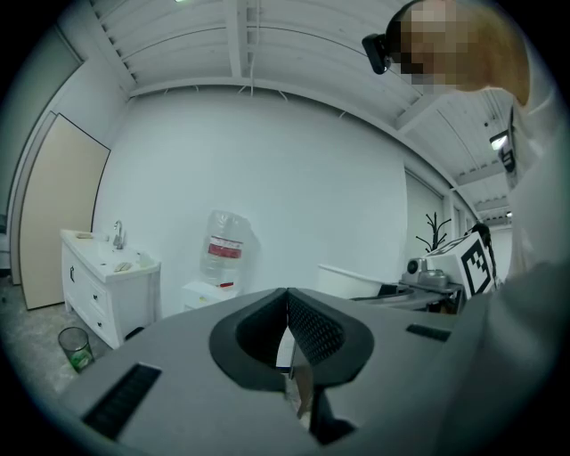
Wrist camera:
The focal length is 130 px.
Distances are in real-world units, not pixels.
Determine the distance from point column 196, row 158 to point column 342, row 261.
around 1.518 metres

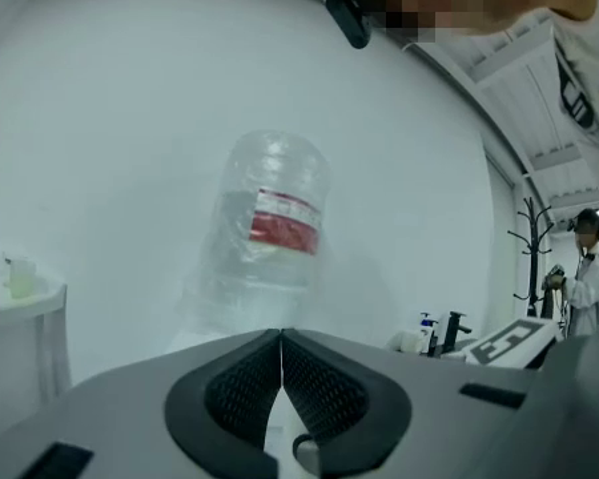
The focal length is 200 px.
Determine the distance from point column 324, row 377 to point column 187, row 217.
around 0.562 metres

